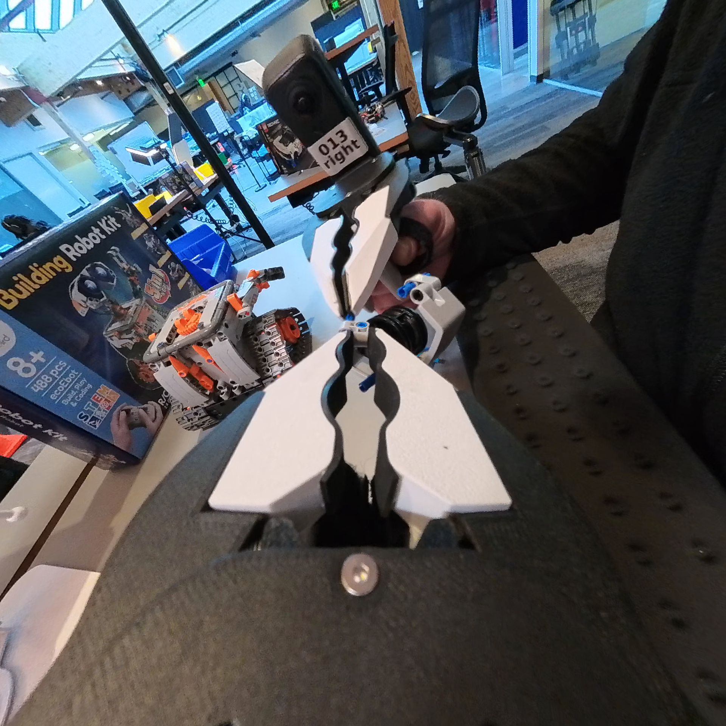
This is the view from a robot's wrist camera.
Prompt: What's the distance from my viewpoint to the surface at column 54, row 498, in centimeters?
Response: 39.8

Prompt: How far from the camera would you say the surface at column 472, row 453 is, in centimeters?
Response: 7.4

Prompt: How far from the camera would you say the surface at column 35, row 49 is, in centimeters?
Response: 482.4

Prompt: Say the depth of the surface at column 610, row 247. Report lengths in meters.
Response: 1.337

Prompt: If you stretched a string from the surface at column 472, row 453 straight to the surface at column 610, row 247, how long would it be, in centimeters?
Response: 173.1

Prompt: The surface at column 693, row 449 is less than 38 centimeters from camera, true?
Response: yes

